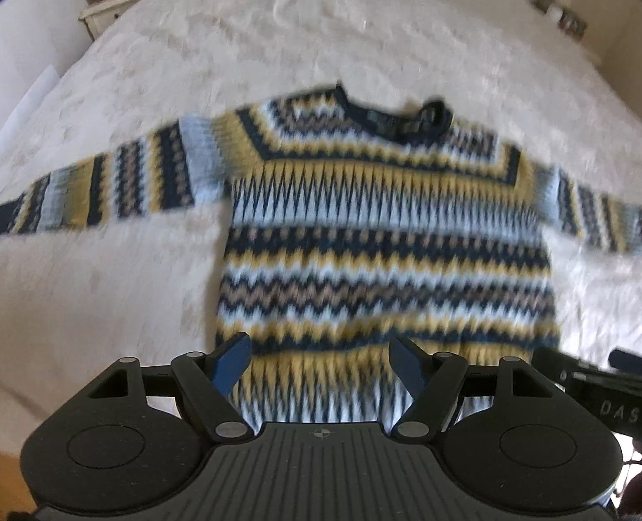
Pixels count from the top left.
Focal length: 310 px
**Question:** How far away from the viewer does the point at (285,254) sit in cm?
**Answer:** 30.0

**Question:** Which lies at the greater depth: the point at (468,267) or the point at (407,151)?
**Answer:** point at (407,151)

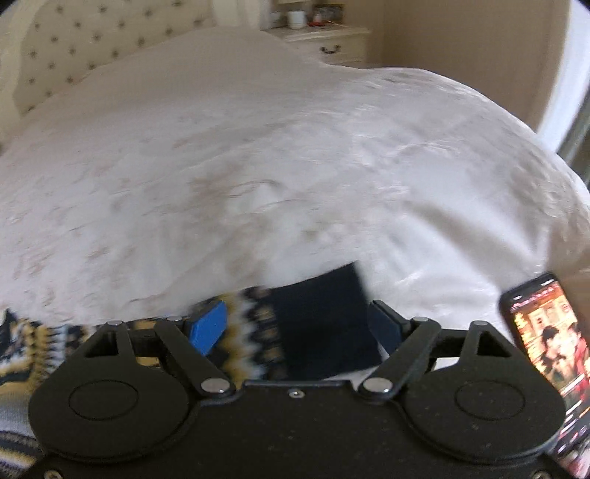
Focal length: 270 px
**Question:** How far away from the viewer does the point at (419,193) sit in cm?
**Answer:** 23.4

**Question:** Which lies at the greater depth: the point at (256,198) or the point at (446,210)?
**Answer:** point at (256,198)

